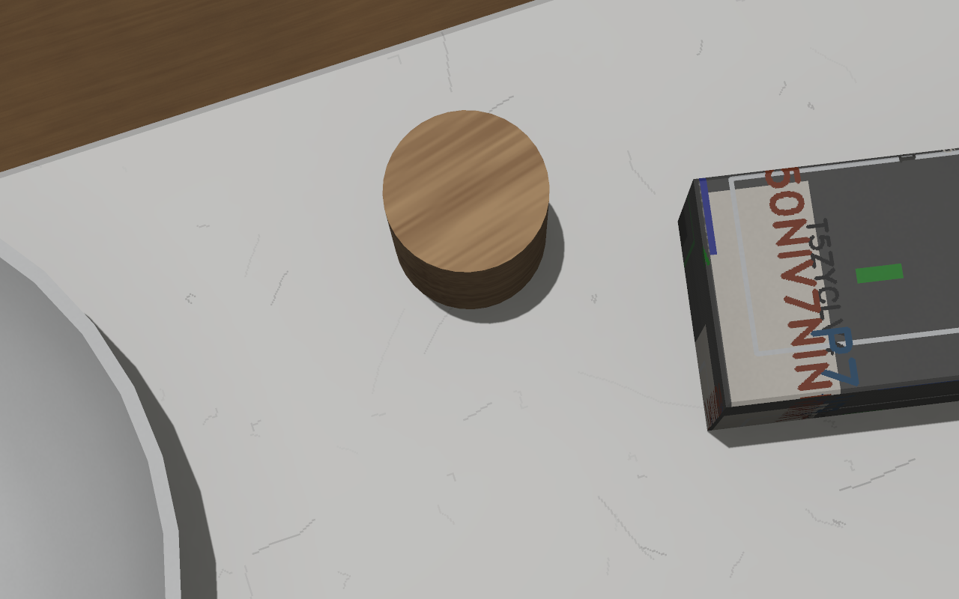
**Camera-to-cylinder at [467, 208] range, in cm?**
37.4

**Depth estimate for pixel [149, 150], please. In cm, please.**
41.7

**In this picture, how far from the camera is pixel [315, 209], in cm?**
41.4

